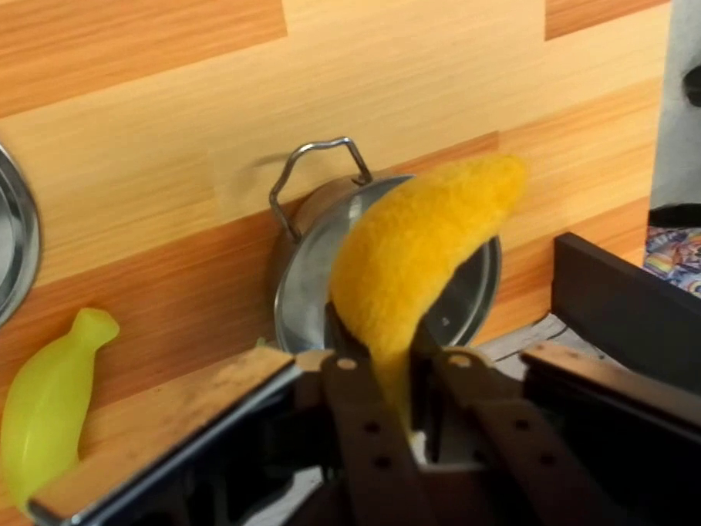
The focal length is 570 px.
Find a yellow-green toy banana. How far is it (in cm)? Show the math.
Pixel: (46, 408)
Edges: (17, 508), (80, 310)
Size in pixels = √((80 - 17)² + (508 - 310)²) = 208 px
Actual size ≈ 7.8 cm
Depth = focal length × actual size / size in pixels = 570 × 7.8 / 208 = 21.4 cm
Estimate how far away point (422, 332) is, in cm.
15.0
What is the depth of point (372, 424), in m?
0.10
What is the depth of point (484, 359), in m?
0.14
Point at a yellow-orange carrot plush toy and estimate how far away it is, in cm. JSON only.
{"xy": [405, 255], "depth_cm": 14.9}
